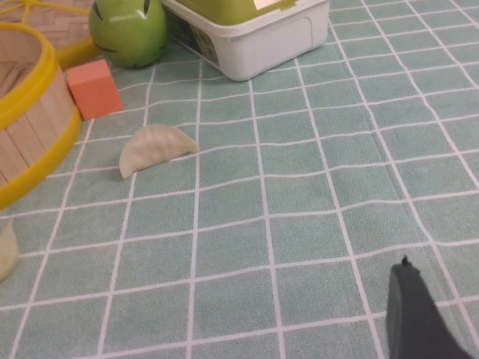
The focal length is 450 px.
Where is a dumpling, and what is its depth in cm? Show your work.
Position in the image: (158, 143)
Edges: (120, 158), (185, 134)
Size in the image = sqrt((185 - 120)^2 + (158 - 134)^2) = 69 px
Real size: about 5.1 cm
Depth = focal length * real size / size in the image = 450 * 5.1 / 69 = 33.3 cm
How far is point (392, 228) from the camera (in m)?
0.281
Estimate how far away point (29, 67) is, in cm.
42.9
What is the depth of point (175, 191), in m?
0.326
